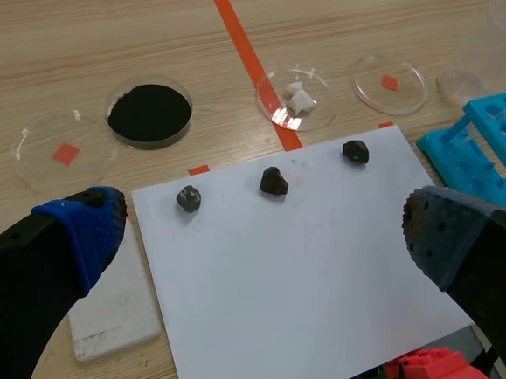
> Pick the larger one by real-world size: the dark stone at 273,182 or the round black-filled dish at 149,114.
round black-filled dish
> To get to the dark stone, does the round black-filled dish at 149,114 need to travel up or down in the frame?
down
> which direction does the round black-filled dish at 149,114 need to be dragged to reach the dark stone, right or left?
right
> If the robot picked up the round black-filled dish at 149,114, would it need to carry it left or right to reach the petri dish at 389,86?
right
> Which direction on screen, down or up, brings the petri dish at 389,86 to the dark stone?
down
